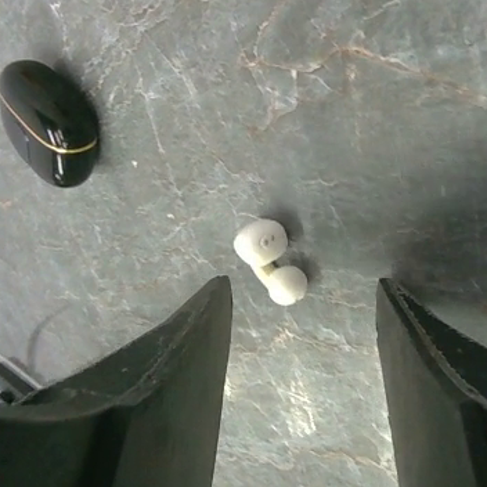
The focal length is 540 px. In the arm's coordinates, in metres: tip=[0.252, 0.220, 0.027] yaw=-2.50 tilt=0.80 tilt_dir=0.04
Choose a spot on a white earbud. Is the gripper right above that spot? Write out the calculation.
White earbud: pixel (260, 244)
Going straight down, the gripper lands at: (341, 265)
Offset right in the picture ~ -0.024 m
Offset up in the picture ~ 0.003 m
Picture right, in the arm's axes = (cos(yaw), sin(yaw)) = (cos(-2.50), sin(-2.50)) = (-0.801, -0.598)
Picture up, in the arm's axes = (-sin(yaw), cos(yaw)) = (0.598, -0.801)
Move = offset right * picture right + offset up * picture up = -0.024 * (-0.801, -0.598) + 0.003 * (0.598, -0.801) = (0.021, 0.012) m
Target = tip + move = (0.252, 0.220) + (0.021, 0.012) = (0.273, 0.232) m
Distance to move = sqrt(0.021**2 + 0.012**2) = 0.024 m
Lined up (within 0.02 m)? 0.024 >= 0.02, so no
